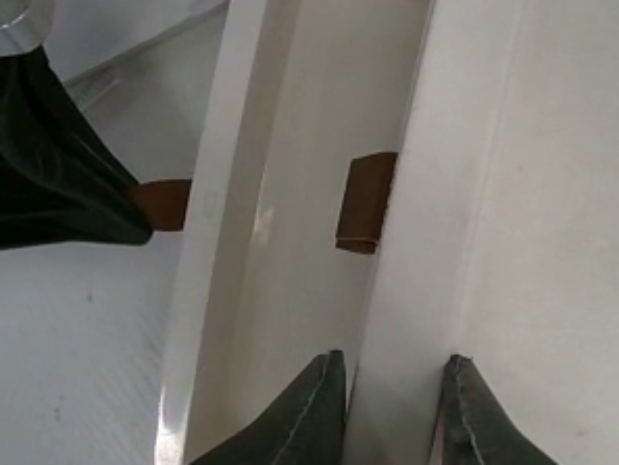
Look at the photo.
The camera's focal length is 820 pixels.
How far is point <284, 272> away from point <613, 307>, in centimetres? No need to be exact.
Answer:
Approximately 24 centimetres
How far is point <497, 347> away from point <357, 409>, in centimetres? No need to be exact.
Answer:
Approximately 4 centimetres
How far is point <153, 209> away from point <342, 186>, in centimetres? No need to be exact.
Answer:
Approximately 9 centimetres
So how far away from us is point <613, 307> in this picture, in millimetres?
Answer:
Approximately 157 millimetres
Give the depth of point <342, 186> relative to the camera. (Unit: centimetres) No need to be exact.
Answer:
Approximately 39 centimetres
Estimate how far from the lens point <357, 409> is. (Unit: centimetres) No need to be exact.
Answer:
Approximately 14 centimetres
